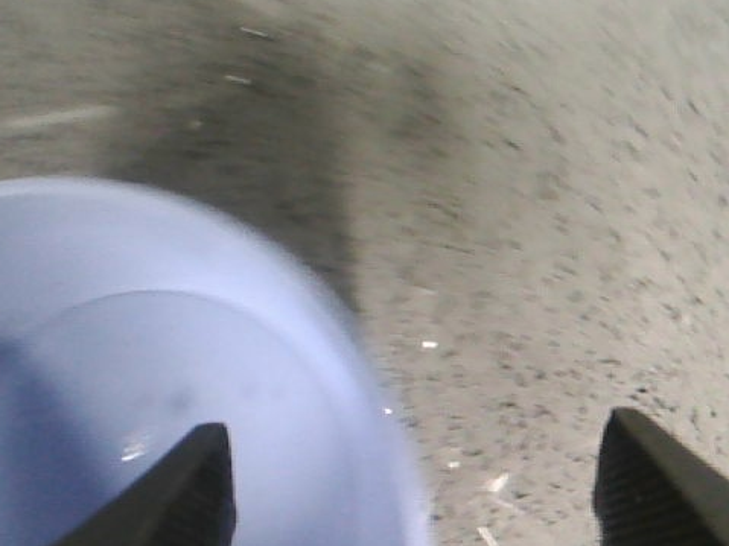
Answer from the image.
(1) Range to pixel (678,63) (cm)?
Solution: 20.4 centimeters
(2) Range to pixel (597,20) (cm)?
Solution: 20.7 centimeters
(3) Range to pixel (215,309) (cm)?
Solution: 19.7 centimeters
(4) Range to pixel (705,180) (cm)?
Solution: 20.1 centimeters
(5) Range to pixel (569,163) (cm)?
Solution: 20.5 centimeters
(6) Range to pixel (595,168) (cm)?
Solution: 20.5 centimeters
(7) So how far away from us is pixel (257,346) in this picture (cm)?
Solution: 19.6 centimeters
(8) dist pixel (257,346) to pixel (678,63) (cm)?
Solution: 13.9 centimeters
